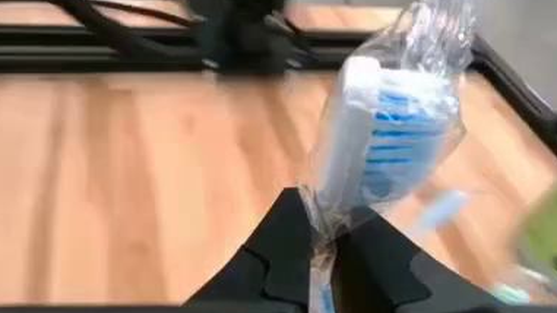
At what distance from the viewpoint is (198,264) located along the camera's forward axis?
404 mm

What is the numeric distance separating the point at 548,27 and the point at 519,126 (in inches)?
114.51

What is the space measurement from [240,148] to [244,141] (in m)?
0.013

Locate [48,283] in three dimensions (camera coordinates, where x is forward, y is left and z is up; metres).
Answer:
(0.369, 0.178, -0.097)

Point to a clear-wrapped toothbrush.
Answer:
(380, 133)

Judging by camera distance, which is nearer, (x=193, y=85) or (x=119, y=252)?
(x=119, y=252)

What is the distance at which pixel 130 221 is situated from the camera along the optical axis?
0.421 metres

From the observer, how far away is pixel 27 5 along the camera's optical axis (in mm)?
604

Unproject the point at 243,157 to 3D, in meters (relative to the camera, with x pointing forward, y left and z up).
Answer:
(0.502, 0.037, 0.000)

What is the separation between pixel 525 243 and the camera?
46.6 centimetres

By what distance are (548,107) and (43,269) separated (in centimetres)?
63.1

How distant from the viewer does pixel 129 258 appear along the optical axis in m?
0.396

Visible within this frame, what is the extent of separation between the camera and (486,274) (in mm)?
454

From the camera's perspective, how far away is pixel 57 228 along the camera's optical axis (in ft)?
1.318

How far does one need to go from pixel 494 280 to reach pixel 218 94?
13.88 inches

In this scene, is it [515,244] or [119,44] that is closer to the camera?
[515,244]

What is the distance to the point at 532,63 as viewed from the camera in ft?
8.719

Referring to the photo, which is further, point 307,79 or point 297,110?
point 307,79
